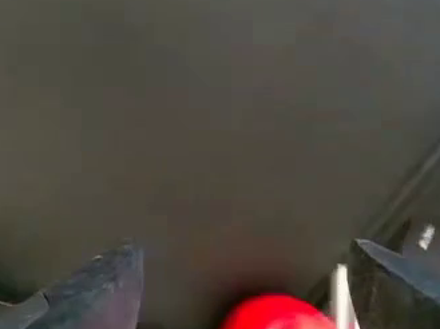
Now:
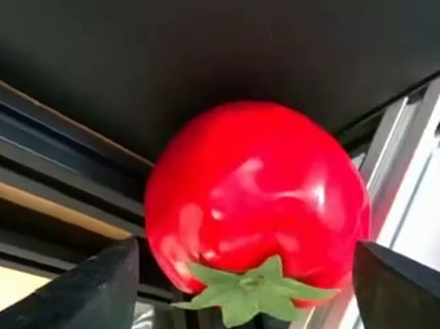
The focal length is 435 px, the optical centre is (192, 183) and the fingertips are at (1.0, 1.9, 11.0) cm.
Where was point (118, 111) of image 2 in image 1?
[176, 324]
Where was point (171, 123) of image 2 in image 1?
[211, 323]
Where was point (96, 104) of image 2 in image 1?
[165, 326]
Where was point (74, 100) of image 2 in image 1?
[149, 326]
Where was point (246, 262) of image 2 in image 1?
out of view
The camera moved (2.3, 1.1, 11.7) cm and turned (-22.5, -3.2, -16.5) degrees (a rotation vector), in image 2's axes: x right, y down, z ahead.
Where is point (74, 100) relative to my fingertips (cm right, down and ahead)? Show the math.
Same point in image 1: (149, 326)
Lens distortion: small
Without the rotation = (149, 326) rotated by (22.5, 3.2, 16.5) degrees = (162, 139)
Parallax in x = 162 - 74 = 88 px
Pixels from centre = 162 - 192 = -30 px
Depth = (focal length · move right - pixels from centre · move ahead) / parallax = (435 · 2.3 - (-30) · 11.7) / 88 = (1000.5 - (-351)) / 88 = 1351.5 / 88 = 15.4 cm
Right of the camera = (x - centre x) · depth / focal length = (74 - 192) · 15.4 / 435 = -4.2 cm
Down from the camera = (y - centre y) · depth / focal length = (100 - 183) · 15.4 / 435 = -2.9 cm
From the fingertips = (right, down, depth) - fingertips = (-4.2, -2.9, 15.4) - (1.0, 1.9, 11.0) = (-5.2, -4.8, 4.4) cm
Would closing now pinch that exact spot? no
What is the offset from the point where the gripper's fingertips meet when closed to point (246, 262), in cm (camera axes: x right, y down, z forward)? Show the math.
Same point in image 1: out of view, so can't triangulate
Depth by eye ≈ 11.3 cm
Right of the camera = (x - centre x) · depth / focal length = (246 - 192) · 11.3 / 435 = 1.4 cm
Down from the camera = (y - centre y) · depth / focal length = (262 - 183) · 11.3 / 435 = 2.1 cm
From the fingertips = (right, down, depth) - fingertips = (1.4, 2.1, 11.3) - (1.0, 1.9, 11.0) = (0.4, 0.2, 0.3) cm
Would closing now pinch that exact spot? yes
